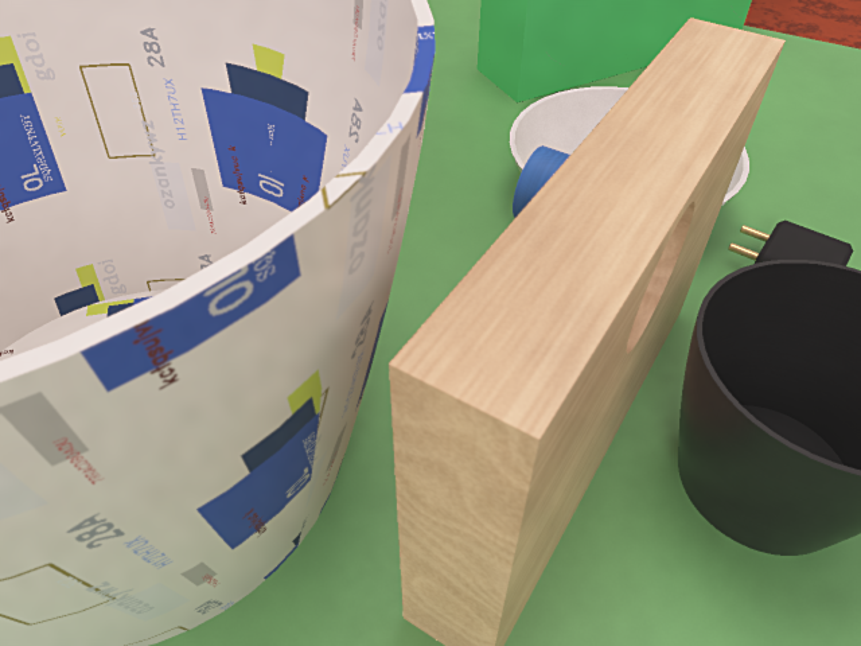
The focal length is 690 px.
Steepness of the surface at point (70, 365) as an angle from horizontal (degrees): 83 deg
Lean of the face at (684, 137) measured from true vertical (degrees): 90 deg
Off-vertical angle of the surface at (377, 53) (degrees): 9 deg
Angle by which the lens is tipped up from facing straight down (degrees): 43 deg
